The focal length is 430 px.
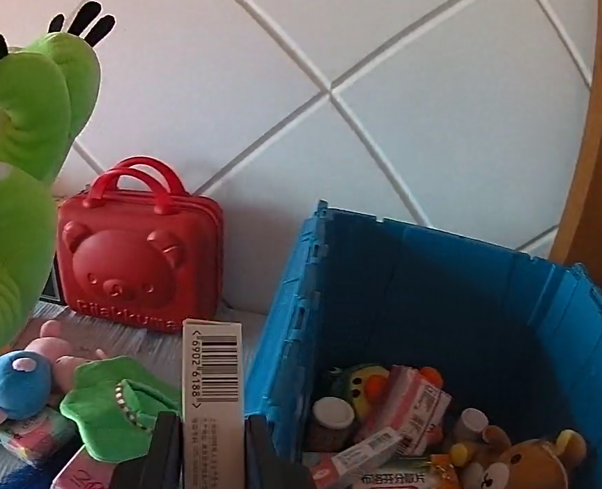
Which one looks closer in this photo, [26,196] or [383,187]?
[26,196]

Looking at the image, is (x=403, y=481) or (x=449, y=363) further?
(x=449, y=363)

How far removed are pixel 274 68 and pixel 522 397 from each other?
0.643m

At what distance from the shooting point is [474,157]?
0.699 metres

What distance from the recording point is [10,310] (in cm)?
13.6

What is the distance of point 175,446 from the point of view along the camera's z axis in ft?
0.325

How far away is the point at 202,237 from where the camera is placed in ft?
2.177

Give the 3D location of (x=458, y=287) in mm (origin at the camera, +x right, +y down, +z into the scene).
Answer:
(227, 52, 584)

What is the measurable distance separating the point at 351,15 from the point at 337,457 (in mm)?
631

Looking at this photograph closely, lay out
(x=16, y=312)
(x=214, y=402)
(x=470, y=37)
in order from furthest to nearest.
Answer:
(x=470, y=37), (x=16, y=312), (x=214, y=402)

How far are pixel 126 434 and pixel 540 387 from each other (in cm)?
56.4

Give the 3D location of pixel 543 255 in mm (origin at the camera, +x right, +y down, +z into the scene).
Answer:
(478, 0, 747)

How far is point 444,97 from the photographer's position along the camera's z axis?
666 millimetres

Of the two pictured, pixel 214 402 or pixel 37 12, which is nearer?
pixel 214 402

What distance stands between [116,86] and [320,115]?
0.373m

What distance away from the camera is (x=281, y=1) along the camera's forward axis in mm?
630

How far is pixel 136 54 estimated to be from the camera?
68.3 cm

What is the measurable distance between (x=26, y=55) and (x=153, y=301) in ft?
1.918

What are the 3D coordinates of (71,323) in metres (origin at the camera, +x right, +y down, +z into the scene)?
(-0.438, 0.144, 0.730)

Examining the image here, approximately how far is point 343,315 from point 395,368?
0.120 metres

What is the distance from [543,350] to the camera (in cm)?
55.8

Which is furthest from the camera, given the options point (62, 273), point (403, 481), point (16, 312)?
point (62, 273)

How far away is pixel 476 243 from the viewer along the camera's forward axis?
56.2 cm
